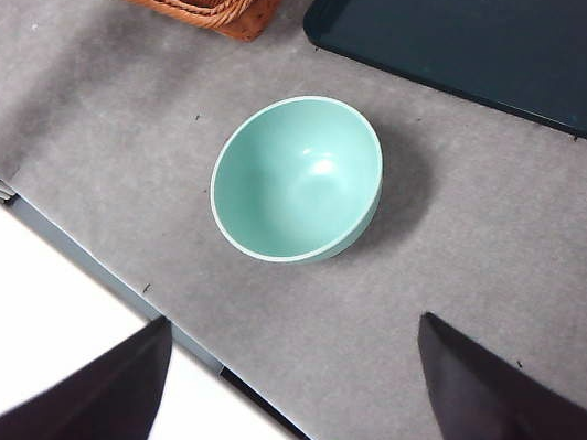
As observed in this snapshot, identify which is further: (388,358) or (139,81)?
(139,81)

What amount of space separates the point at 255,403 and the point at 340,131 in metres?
0.20

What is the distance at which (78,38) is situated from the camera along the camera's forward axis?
0.56 metres

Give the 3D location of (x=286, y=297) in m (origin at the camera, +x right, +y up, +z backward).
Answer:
(-0.005, -0.055, -0.357)

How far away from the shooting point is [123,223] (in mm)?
435

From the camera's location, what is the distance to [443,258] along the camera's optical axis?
32.6 cm

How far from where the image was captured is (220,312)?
0.37m

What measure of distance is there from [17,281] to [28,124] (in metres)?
0.18

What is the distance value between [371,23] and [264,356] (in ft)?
0.92

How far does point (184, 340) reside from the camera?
37.8cm

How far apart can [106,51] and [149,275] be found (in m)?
0.27

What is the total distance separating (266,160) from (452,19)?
18.1 cm

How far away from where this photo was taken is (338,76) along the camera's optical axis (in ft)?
1.34

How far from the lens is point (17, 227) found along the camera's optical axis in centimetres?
47.9

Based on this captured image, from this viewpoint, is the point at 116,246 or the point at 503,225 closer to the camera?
the point at 503,225

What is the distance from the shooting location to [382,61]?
38.7 cm

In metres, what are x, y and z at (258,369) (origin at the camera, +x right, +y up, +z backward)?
(-0.024, -0.103, -0.343)

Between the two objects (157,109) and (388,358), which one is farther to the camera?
(157,109)

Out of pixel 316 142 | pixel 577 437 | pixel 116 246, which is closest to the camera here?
pixel 577 437

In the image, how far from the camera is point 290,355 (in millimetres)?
339

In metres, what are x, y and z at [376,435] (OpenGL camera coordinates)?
(0.050, -0.129, -0.302)

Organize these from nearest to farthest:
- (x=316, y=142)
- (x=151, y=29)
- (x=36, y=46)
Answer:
(x=316, y=142) < (x=151, y=29) < (x=36, y=46)

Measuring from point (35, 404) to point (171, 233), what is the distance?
337 mm
